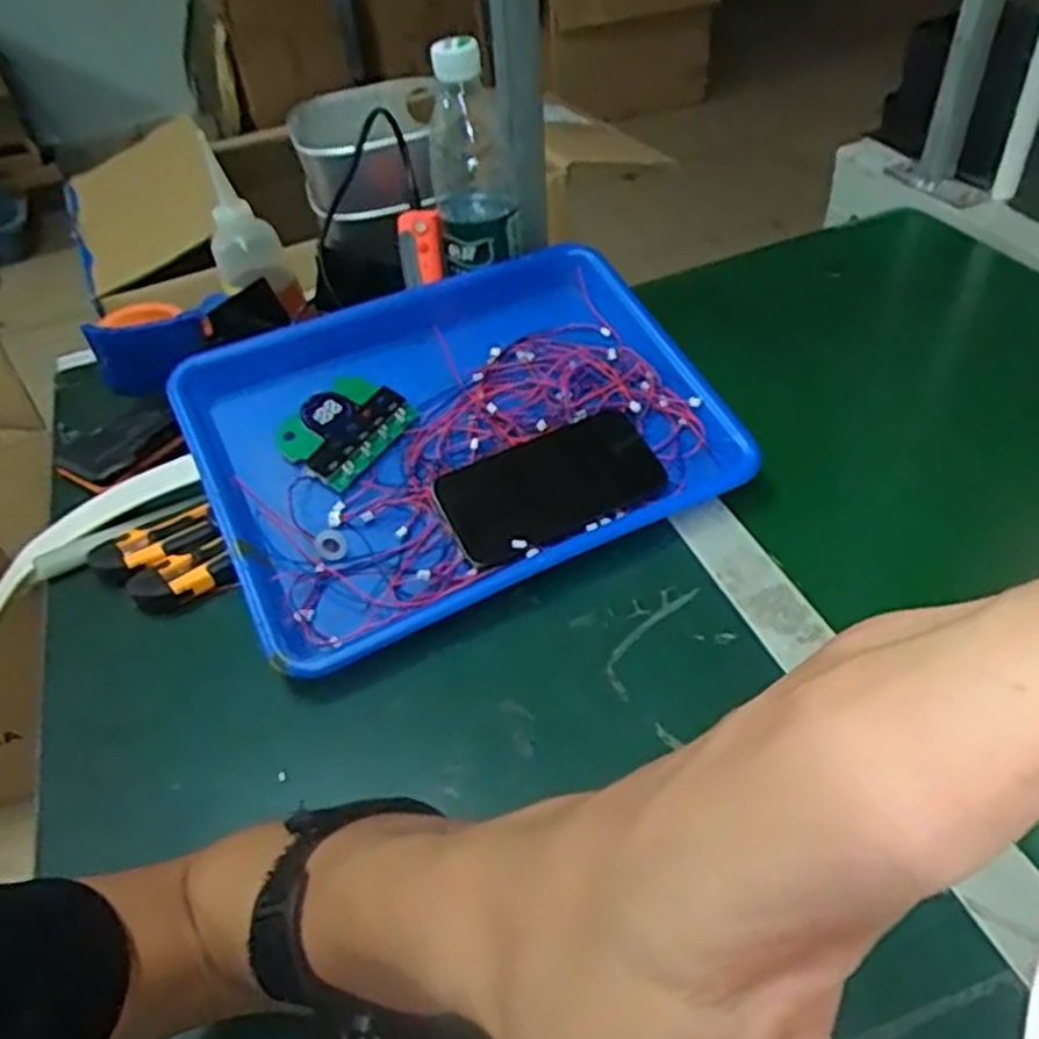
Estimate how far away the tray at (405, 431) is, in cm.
57.0
